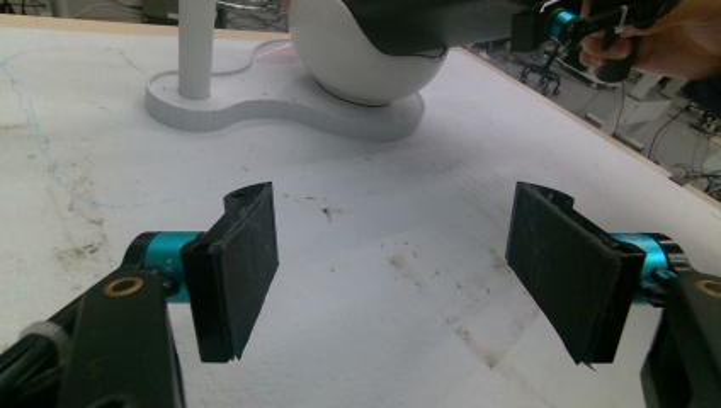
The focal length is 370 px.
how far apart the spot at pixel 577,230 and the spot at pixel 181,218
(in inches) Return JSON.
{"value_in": 6.9}
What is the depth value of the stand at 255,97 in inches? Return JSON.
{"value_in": 10.8}
